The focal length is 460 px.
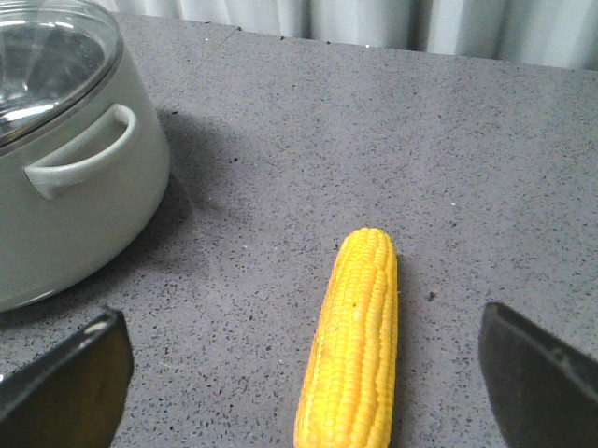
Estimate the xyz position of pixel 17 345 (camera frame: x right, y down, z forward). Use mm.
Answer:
(-197, 91, 318)

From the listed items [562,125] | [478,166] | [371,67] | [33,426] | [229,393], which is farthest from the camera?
[371,67]

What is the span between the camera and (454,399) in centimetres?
27.7

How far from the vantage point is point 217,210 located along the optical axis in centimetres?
39.8

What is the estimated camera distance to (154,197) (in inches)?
14.14

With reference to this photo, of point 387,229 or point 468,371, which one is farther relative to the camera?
point 387,229

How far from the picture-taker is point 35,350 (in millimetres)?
314

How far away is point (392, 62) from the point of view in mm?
553

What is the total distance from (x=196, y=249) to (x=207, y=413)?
132 millimetres

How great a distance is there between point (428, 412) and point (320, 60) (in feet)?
1.403

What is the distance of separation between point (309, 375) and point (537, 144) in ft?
1.056

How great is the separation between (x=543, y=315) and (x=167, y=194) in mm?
315

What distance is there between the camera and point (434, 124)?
463mm

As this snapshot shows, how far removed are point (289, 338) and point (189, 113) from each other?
29.7cm

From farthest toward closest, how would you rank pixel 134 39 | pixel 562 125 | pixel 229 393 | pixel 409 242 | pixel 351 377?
pixel 134 39, pixel 562 125, pixel 409 242, pixel 229 393, pixel 351 377

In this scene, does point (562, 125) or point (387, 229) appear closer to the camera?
point (387, 229)

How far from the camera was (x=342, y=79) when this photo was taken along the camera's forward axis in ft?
1.746

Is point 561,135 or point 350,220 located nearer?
point 350,220

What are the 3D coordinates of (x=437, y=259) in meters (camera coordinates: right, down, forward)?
(0.103, 0.034, 0.349)

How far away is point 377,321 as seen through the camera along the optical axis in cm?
26.4

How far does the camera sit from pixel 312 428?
0.751ft

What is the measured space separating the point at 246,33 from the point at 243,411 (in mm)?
506

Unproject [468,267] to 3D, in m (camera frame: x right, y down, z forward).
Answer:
(0.123, 0.039, 0.342)
